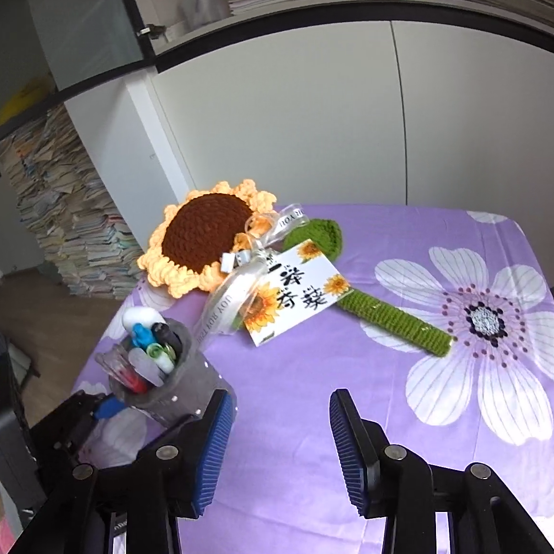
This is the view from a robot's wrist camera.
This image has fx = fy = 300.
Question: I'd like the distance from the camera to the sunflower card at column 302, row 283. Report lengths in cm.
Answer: 30.4 centimetres

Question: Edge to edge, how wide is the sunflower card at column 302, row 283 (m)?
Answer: 0.100 metres

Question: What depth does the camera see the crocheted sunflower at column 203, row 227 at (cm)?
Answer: 34.5 centimetres

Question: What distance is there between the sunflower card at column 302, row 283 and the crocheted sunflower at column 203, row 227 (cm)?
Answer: 14.8 centimetres

